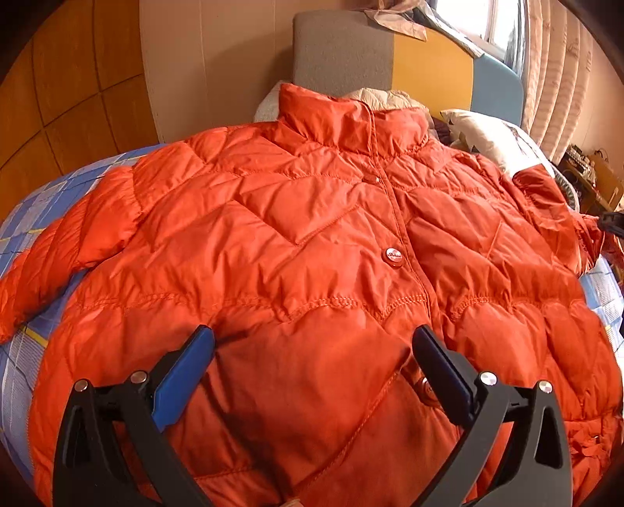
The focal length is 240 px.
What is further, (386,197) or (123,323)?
(386,197)

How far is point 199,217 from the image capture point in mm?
160

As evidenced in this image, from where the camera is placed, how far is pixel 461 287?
5.19 inches

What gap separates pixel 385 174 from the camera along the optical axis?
0.751ft

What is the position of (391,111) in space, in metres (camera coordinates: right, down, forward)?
(0.114, -0.214, 0.280)

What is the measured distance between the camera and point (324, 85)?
0.72 meters

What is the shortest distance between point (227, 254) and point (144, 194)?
4.83 inches

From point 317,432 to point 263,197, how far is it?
0.527 ft

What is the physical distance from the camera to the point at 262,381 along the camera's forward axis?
95 mm

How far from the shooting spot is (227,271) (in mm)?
131

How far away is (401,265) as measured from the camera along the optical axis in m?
0.15

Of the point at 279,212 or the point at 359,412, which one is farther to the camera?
the point at 279,212

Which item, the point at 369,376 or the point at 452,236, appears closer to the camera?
the point at 369,376

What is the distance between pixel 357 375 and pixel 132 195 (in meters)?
0.23

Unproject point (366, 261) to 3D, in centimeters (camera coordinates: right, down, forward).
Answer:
(3.4, 0.0, 14.9)

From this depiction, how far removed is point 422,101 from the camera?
28.86 inches

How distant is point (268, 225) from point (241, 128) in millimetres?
200
